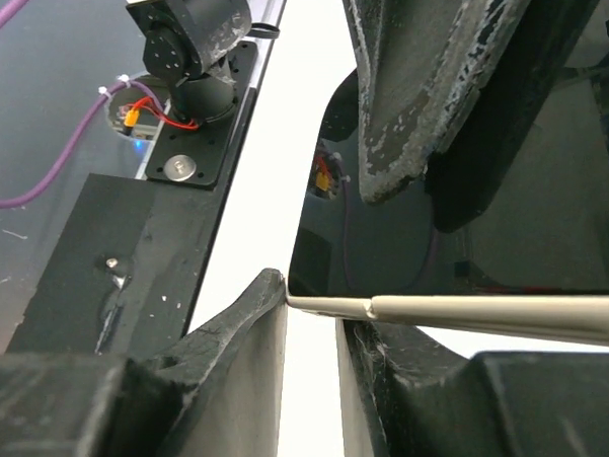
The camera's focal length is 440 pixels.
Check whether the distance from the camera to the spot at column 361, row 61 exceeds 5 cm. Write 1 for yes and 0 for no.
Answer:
1
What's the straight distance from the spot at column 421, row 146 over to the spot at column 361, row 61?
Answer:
About 3.1 cm.
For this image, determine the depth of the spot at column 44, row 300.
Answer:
About 37.1 cm.
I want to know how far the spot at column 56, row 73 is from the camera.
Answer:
About 49.8 cm.
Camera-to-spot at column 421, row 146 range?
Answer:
About 6.3 cm.
